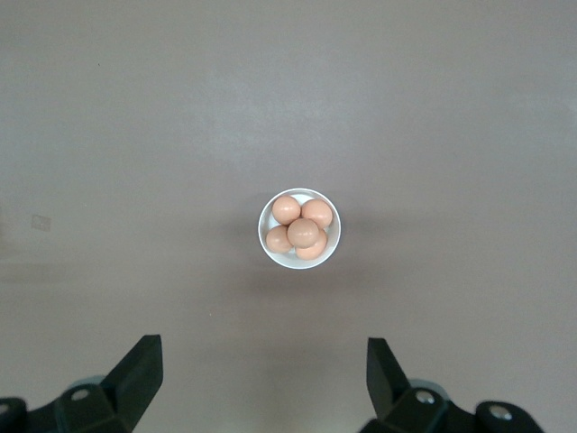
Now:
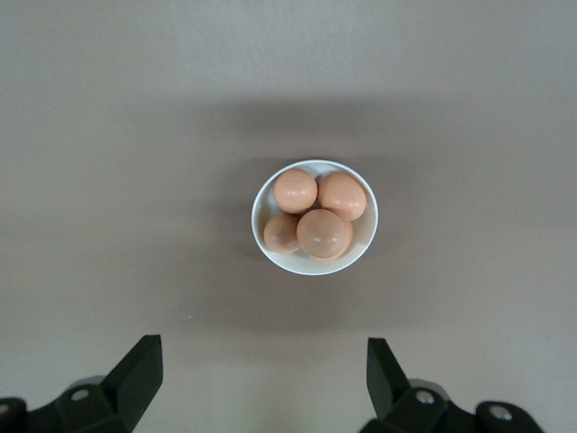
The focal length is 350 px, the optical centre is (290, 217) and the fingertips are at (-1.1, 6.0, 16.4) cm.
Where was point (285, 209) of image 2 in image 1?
[279, 221]
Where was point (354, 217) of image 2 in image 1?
[325, 225]
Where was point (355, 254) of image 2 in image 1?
[328, 252]
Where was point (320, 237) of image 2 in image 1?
[301, 232]
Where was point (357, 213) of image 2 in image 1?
[327, 222]
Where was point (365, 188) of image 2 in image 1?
[331, 207]
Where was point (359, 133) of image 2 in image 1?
[327, 176]
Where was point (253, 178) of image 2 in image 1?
[260, 206]
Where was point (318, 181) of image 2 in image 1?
[302, 206]
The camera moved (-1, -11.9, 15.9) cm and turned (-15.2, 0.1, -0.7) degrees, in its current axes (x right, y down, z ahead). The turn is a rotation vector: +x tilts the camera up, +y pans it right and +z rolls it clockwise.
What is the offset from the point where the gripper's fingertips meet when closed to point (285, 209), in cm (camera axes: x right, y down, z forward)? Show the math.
Same point in image 1: (279, 221)
Lens distortion: small
Without the rotation = (279, 221) rotated by (15.2, -0.1, 0.7) degrees = (279, 126)
Parallax in y = 126 - 209 = -83 px
Pixels from centre = 126 - 217 = -91 px
Depth = (focal length * move down - pixels from centre * move ahead) / parallax = (350 * (-11.9) - (-91) * 15.9) / (-83) = (-4165 - (-1446.9)) / (-83) = -2718.1 / (-83) = 32.7 cm
Right of the camera = (x - centre x) * depth / focal length = (285 - 290) * 32.7 / 350 = -0.5 cm
Down from the camera = (y - centre y) * depth / focal length = (209 - 217) * 32.7 / 350 = -0.7 cm
From the fingertips = (right, down, depth) - fingertips = (-0.5, -0.7, 32.7) - (-1.1, 6.0, 16.4) = (0.6, -6.7, 16.3) cm
If I closed now, would that point be between the fingertips? no
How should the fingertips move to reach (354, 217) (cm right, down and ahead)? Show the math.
Same point in image 1: (325, 225)
Lens distortion: small
Without the rotation = (325, 225) rotated by (15.2, -0.1, 0.7) degrees = (326, 131)
Parallax in y = 131 - 217 = -86 px
Pixels from centre = 131 - 217 = -86 px
Depth = (focal length * move down - pixels from centre * move ahead) / parallax = (350 * (-11.9) - (-86) * 15.9) / (-86) = (-4165 - (-1367.4)) / (-86) = -2797.6 / (-86) = 32.5 cm
Right of the camera = (x - centre x) * depth / focal length = (354 - 290) * 32.5 / 350 = 5.9 cm
Down from the camera = (y - centre y) * depth / focal length = (217 - 217) * 32.5 / 350 = 0.0 cm
From the fingertips = (right, down, depth) - fingertips = (5.9, 0.0, 32.5) - (-1.1, 6.0, 16.4) = (7.0, -6.0, 16.1) cm
If I closed now, would that point be between the fingertips? no
